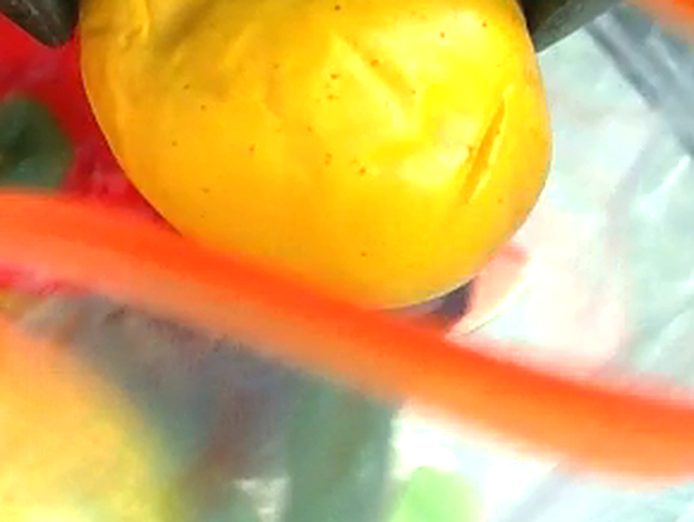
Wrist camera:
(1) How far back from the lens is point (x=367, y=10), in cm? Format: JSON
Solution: {"value_cm": 11.0}
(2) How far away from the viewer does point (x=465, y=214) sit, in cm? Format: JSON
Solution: {"value_cm": 12.1}
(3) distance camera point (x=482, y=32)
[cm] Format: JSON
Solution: {"value_cm": 11.5}
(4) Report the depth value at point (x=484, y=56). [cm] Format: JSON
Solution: {"value_cm": 11.6}
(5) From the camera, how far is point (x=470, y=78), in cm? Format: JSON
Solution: {"value_cm": 11.5}
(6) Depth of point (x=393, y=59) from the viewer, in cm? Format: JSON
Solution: {"value_cm": 11.2}
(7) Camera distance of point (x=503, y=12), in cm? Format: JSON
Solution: {"value_cm": 11.8}
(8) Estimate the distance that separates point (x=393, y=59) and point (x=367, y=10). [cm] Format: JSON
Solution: {"value_cm": 0.7}
